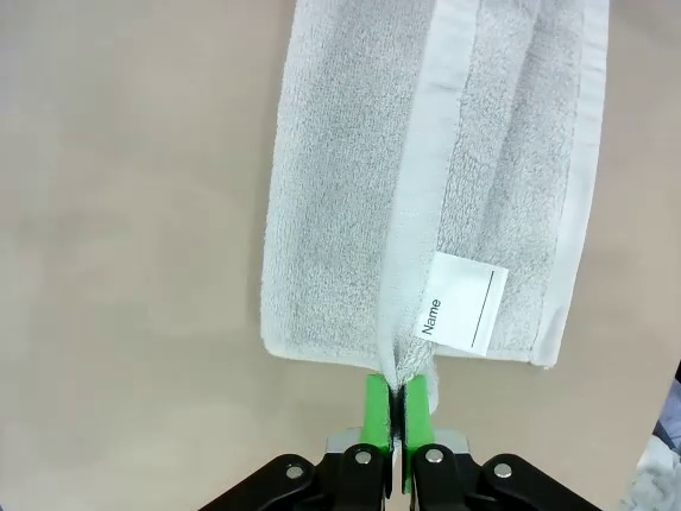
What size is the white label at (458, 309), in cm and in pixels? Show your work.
Real size ≈ 4.9 cm
Endpoints: (449, 346), (472, 260)
Size in the image = √((472 − 449)² + (346 − 260)²) = 89 px
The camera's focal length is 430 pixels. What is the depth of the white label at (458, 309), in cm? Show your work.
Distance from the camera = focal length × real size ÷ size in the image = 430 × 4.9 ÷ 89 = 23.7 cm
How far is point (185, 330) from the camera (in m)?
0.231
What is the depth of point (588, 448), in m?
0.273
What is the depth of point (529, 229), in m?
0.223
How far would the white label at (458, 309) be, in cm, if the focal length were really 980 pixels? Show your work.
Distance from the camera = focal length × real size ÷ size in the image = 980 × 4.9 ÷ 89 = 54.0 cm
